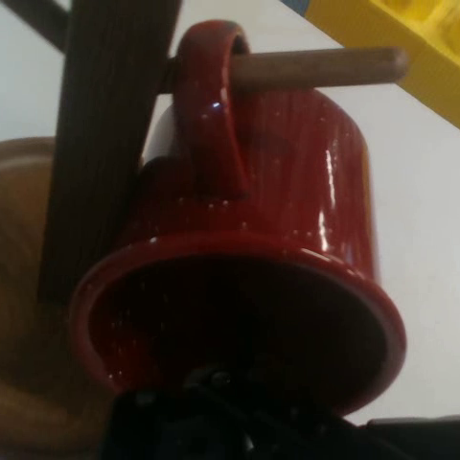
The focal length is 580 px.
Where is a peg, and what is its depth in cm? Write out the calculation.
Position in the image: (316, 68)
Edges: (230, 74), (407, 63)
Span in the image = sqrt((407 - 230)**2 + (74 - 63)**2) = 177 px
Physical span ~ 4.5 cm
Depth = focal length * physical span / span in the image = 580 * 4.5 / 177 = 14.7 cm
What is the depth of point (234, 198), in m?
0.16
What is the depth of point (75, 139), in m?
0.17
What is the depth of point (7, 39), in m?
0.32
